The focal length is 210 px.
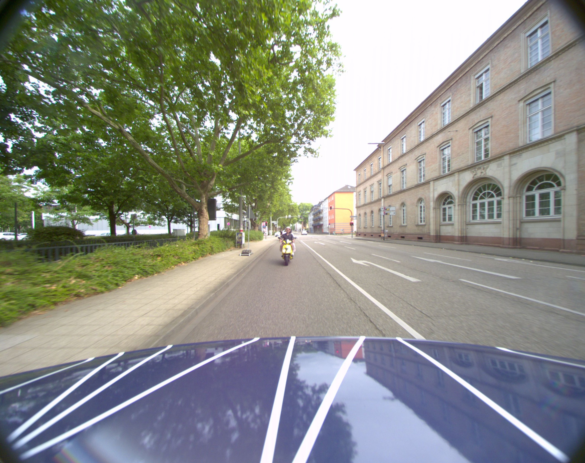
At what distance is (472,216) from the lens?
1575 cm

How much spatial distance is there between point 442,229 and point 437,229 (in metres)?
0.40

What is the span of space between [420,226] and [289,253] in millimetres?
18078

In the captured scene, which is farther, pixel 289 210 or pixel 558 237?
pixel 289 210

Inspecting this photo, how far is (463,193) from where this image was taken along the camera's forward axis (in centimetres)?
1585

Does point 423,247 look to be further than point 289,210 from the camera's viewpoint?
No

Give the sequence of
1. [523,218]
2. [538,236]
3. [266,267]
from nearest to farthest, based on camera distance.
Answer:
[266,267] < [538,236] < [523,218]

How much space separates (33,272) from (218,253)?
26.5 feet

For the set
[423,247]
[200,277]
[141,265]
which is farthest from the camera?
[423,247]

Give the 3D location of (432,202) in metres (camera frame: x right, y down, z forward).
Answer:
(13.01, -2.93, 19.27)

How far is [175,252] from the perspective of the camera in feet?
27.0

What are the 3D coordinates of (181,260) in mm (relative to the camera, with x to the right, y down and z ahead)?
(-4811, 1133, 8820)

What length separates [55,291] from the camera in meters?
4.10

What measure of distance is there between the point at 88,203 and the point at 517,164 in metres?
29.4

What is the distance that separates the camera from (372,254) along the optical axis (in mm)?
12583

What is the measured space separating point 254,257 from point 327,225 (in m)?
60.8

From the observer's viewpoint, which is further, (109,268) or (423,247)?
(423,247)

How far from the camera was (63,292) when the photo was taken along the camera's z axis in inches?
162

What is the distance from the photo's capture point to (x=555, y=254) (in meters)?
10.7

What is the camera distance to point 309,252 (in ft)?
48.6

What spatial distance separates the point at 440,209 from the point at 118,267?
22585 millimetres

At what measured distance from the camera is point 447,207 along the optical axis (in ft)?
59.3

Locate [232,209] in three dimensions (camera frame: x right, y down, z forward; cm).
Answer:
(-1132, -439, 3795)
